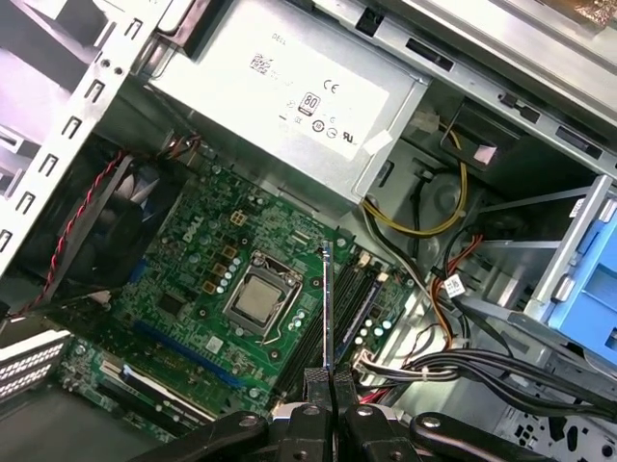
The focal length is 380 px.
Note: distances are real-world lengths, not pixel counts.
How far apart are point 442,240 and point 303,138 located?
0.670ft

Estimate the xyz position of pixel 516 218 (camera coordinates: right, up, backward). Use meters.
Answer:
(0.155, 0.012, -0.281)

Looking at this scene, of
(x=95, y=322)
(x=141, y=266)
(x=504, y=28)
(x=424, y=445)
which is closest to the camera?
(x=424, y=445)

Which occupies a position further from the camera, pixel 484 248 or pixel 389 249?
pixel 389 249

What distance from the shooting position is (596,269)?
0.660 feet

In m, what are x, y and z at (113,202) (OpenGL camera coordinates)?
(-0.116, 0.019, -0.228)

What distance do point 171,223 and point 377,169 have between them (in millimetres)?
216

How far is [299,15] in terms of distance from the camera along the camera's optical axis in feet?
0.69

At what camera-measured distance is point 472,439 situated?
0.09 metres

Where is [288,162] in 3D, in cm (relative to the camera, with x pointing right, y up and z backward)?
(-1.0, 3.9, -20.8)

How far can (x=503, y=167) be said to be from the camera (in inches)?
11.36

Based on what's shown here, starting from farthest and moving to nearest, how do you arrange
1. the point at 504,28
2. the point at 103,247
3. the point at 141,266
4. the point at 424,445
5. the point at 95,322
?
the point at 141,266, the point at 95,322, the point at 103,247, the point at 504,28, the point at 424,445

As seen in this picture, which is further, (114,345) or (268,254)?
(268,254)

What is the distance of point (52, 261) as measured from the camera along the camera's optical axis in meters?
0.20

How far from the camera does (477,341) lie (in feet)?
0.99

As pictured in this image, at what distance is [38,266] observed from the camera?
8.14 inches

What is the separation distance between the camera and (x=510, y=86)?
198 mm

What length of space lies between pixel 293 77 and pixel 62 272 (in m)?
0.16

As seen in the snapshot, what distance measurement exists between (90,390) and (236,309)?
0.15 meters

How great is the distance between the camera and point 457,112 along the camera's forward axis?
20.9 cm

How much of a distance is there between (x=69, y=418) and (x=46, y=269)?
0.18m

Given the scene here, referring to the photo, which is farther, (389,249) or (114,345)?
(389,249)

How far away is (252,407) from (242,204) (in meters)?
0.18
